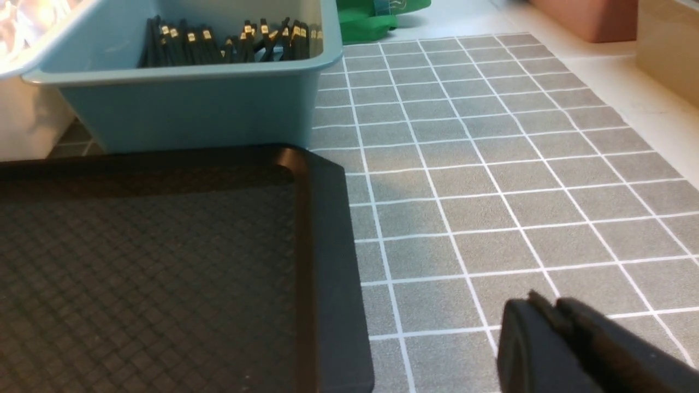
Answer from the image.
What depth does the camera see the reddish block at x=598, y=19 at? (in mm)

595 mm

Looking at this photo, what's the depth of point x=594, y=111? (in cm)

49.1 cm

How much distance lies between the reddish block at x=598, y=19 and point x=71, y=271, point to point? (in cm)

60.6 cm

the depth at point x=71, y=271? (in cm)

32.3 cm

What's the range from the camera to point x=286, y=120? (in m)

0.405 m

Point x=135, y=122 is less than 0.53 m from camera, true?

yep

